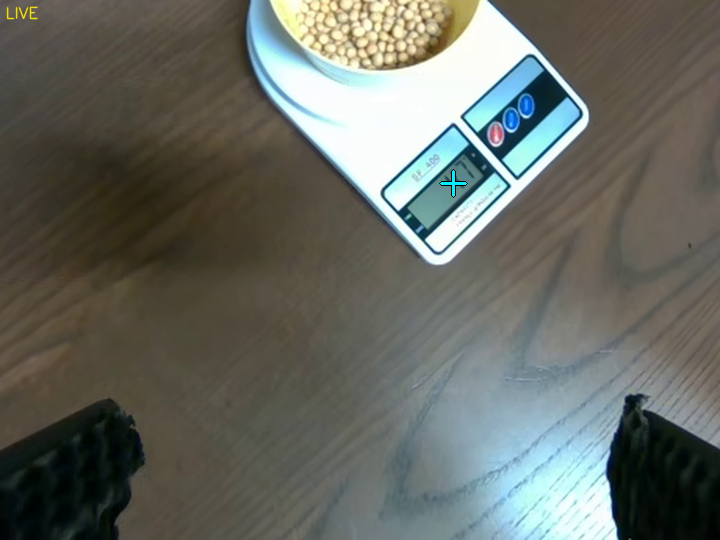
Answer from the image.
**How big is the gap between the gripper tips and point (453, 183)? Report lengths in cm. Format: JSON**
{"value_cm": 25.0}

